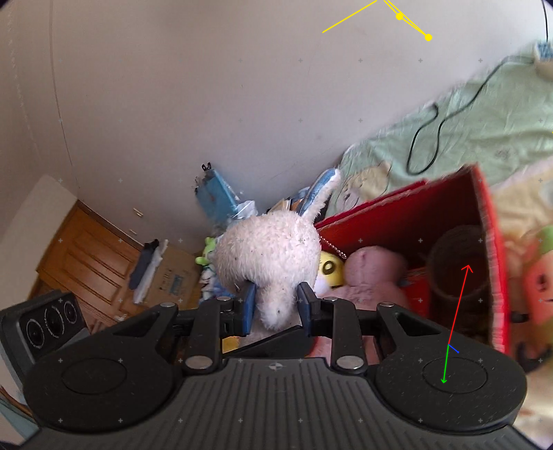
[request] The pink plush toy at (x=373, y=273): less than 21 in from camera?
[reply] yes
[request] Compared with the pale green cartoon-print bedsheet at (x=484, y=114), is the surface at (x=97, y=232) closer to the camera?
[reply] no
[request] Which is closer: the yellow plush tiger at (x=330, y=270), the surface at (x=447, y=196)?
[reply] the surface at (x=447, y=196)
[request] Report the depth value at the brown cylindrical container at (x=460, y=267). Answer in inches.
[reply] around 9.2 in
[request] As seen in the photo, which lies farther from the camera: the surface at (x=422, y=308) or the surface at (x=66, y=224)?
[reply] the surface at (x=66, y=224)
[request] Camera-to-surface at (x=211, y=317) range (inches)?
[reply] around 3.2 in
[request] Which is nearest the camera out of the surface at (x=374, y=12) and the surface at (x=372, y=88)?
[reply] the surface at (x=374, y=12)
